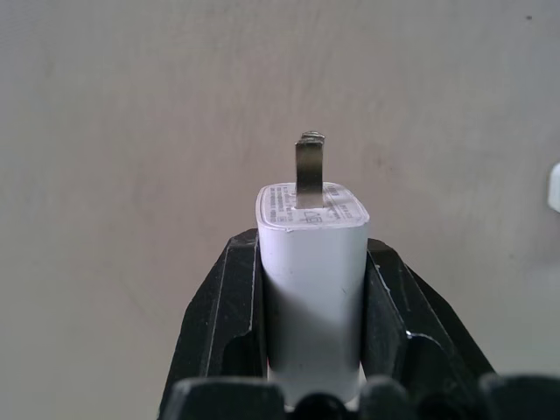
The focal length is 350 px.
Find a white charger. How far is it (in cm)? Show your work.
Position in the image: (311, 222)
Edges: (265, 272), (365, 263)
Span in the image = √((365 − 265)² + (272 − 263)²) = 100 px
True span ≈ 2.1 cm
Depth = focal length × true span ÷ span in the image = 350 × 2.1 ÷ 100 = 7.3 cm
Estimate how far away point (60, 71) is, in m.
0.115
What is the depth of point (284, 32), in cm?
11.4
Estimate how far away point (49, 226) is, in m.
0.138
